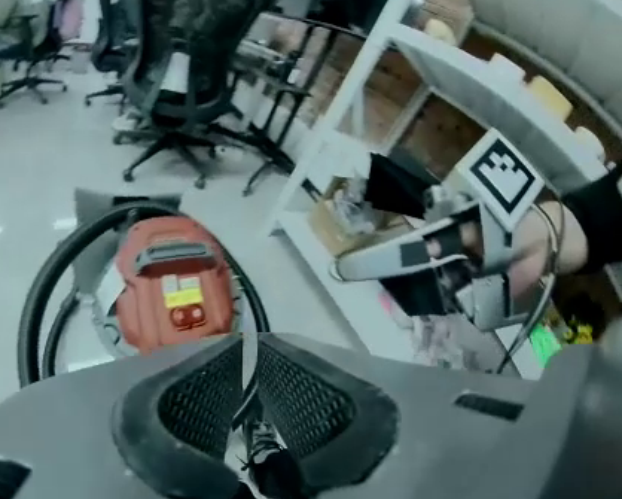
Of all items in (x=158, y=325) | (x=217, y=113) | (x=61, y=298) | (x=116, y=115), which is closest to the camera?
(x=158, y=325)

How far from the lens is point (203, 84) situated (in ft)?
2.50

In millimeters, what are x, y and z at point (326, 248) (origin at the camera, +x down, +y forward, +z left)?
(-6, 1048, -72)

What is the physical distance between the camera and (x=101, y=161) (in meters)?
0.82

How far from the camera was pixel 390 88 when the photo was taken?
1.17m

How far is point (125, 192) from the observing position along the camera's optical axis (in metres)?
0.82

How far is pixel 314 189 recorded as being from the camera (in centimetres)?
169.5

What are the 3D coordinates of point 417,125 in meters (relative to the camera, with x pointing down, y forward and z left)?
(-0.666, 1.163, -0.630)

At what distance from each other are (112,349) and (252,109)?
6.798ft

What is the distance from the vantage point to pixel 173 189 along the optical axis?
1.00m

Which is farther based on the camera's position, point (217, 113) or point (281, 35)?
point (281, 35)

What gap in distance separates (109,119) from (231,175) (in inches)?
41.31

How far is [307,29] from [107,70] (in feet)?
4.74

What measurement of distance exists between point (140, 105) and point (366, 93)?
1307 mm

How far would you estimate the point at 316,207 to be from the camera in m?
1.04

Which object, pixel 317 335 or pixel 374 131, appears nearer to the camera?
pixel 317 335

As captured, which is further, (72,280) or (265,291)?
(265,291)

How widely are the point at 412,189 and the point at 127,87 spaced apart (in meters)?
1.20

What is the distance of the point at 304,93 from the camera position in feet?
3.65

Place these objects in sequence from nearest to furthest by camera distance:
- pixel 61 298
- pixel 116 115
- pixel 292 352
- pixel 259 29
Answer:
pixel 292 352 < pixel 61 298 < pixel 116 115 < pixel 259 29

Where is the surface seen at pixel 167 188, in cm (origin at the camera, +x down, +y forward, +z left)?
(-31.4, 98.0, 73.6)

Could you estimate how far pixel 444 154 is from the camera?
1127 millimetres

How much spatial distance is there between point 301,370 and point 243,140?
1.80m
